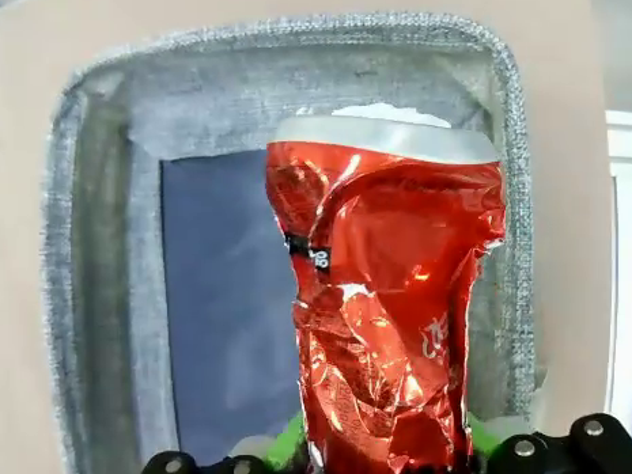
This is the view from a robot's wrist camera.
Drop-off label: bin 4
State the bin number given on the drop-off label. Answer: The drop-off label gives bin 4.
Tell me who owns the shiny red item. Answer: Can't tell from the photo
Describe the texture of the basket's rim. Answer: Woven grey fabric
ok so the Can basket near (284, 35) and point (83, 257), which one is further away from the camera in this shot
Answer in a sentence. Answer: Of the Can basket near (284, 35) and point (83, 257), the one farther from the camera is point (83, 257).
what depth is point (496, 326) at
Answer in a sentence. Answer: Along the camera's viewing axis, point (496, 326) is 9.6 in out.
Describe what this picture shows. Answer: A gripper holds a crumpled, shiny red can over a grey fabric basket with a dark bottom.
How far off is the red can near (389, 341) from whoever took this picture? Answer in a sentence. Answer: The distance between the camera and the red can near (389, 341) comes out to 4.1 in.
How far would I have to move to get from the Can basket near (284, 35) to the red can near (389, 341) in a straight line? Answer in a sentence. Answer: Taking depth into account, the Can basket near (284, 35) and the red can near (389, 341) are 5.9 in apart.
